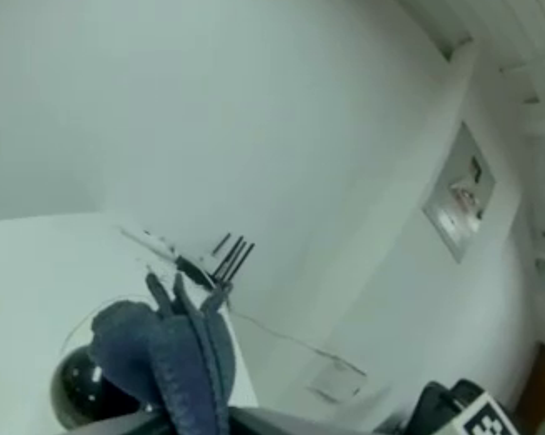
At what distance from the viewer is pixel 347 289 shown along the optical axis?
3.744 feet

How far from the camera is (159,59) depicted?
3.114 ft

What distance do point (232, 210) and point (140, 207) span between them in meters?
0.382

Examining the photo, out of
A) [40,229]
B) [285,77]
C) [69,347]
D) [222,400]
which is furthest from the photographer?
[285,77]

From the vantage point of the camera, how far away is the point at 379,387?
1215mm

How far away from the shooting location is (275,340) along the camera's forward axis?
3.386 ft

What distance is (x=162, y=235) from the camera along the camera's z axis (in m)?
0.976

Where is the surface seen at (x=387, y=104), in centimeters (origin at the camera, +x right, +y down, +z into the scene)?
(58.3, -57.2, 128.9)

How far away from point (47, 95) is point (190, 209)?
80.8cm

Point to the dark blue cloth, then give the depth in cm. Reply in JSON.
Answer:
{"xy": [185, 364], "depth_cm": 7.6}

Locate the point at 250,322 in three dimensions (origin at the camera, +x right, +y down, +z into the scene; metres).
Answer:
(-0.077, 0.445, 1.018)

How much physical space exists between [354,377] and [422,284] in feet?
1.883

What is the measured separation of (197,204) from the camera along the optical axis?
3.346 feet

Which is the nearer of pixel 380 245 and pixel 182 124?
pixel 182 124

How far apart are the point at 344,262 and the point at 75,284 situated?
114.0cm

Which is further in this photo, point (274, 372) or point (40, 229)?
point (274, 372)

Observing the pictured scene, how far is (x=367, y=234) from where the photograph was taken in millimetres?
1264

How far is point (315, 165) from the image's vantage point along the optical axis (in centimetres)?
117.3
